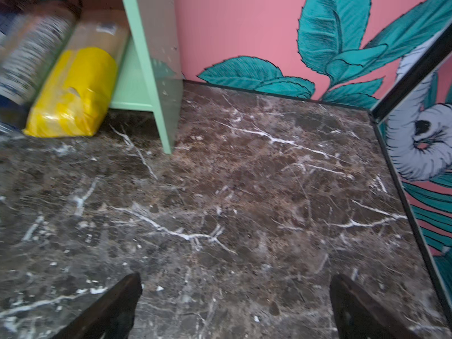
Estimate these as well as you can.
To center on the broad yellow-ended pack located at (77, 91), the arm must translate left.
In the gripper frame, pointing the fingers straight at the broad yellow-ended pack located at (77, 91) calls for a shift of 7.4 inches to the left and 2.7 inches up.
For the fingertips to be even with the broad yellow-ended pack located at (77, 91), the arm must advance 7.5 inches.
